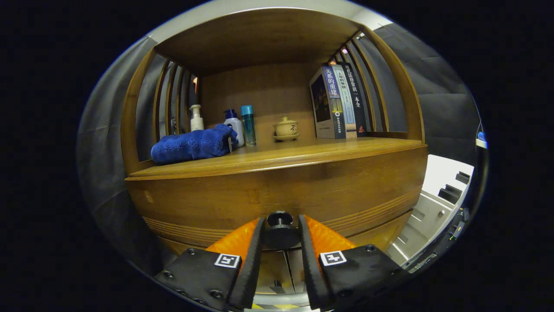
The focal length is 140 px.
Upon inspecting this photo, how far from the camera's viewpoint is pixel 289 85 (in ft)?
1.527

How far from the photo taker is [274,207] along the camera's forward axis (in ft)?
0.494

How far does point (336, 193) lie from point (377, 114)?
274mm

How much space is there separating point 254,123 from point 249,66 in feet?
0.958

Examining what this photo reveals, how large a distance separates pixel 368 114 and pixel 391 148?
210 mm

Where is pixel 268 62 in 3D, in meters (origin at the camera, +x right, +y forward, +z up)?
(-0.048, 0.429, 0.437)

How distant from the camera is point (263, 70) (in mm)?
450

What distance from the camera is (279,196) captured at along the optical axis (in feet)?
0.493

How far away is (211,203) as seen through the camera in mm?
139

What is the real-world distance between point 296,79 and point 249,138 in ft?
1.063

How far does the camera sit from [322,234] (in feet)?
0.320

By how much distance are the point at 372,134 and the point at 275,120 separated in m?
0.330

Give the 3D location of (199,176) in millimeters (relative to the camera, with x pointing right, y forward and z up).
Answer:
(-91, 135, -25)

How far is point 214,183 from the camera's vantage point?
0.136 metres

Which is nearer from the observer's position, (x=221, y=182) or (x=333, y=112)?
(x=221, y=182)

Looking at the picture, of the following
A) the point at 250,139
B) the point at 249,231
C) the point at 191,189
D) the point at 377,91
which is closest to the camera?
the point at 249,231

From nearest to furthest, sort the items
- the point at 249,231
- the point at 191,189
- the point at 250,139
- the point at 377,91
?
the point at 249,231, the point at 191,189, the point at 377,91, the point at 250,139

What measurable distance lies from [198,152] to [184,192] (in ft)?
0.350

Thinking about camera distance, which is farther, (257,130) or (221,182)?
(257,130)

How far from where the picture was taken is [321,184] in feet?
0.498

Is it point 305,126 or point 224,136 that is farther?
point 305,126

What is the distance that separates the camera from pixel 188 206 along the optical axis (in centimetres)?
14.1

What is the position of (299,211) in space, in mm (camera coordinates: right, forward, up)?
(23, 156, -75)
